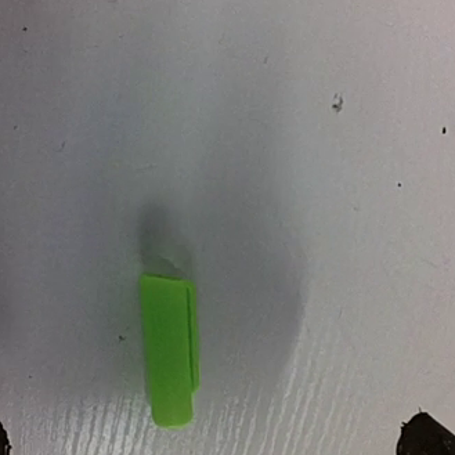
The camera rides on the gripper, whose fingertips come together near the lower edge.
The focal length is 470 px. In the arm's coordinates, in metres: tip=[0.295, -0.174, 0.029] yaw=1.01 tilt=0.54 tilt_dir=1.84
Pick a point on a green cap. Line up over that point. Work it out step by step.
Green cap: pixel (168, 296)
Where the gripper would land: (173, 397)
Gap right in the picture: about -0.001 m
Gap up in the picture: about 0.028 m
Picture right, in the arm's axes = (cos(yaw), sin(yaw)) = (cos(1.01), sin(1.01)) = (0.532, 0.847)
Picture up, in the arm's axes = (-sin(yaw), cos(yaw)) = (-0.847, 0.532)
Move = gap right * picture right + gap up * picture up = -0.001 * (0.532, 0.847) + 0.028 * (-0.847, 0.532) = (-0.024, 0.014) m
Goal = tip + move = (0.295, -0.174) + (-0.024, 0.014) = (0.271, -0.160) m
Length of the move = sqrt((-0.024)^2 + 0.014^2) = 0.028 m
Lined up before moving (within 0.02 m)? 0.028 >= 0.02, so no
